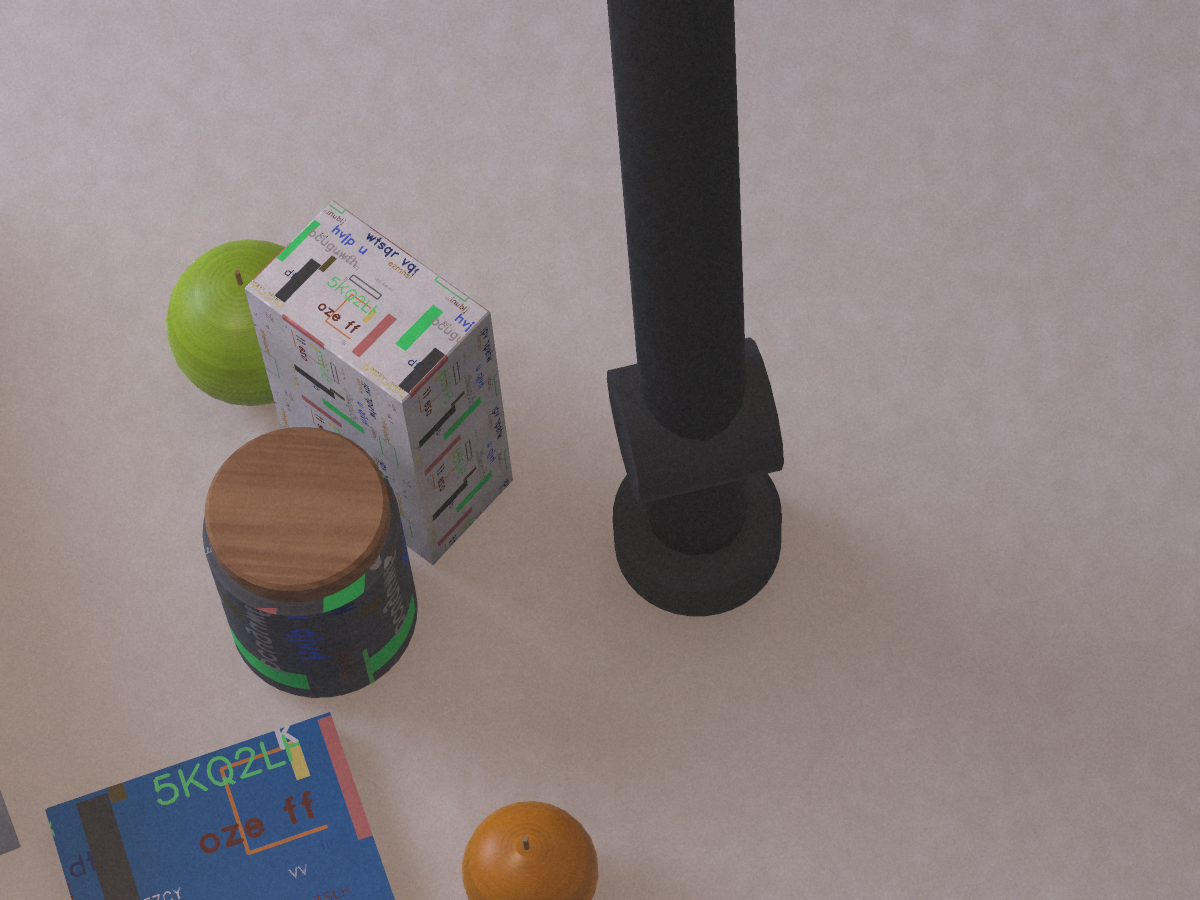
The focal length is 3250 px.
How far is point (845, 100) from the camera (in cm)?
163.5
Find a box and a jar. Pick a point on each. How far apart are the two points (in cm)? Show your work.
Box: at (387, 370), depth: about 138.9 cm
Jar: at (310, 562), depth: about 139.8 cm
Gap across the image: about 8.9 cm
Depth gap = 139.8 - 138.9 = 0.9 cm
Distance = sqrt(gap across the image^2 + depth gap^2) = sqrt(8.9^2 + 0.9^2) = 8.9 cm
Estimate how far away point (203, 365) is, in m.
1.517
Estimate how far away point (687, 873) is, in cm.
144.6
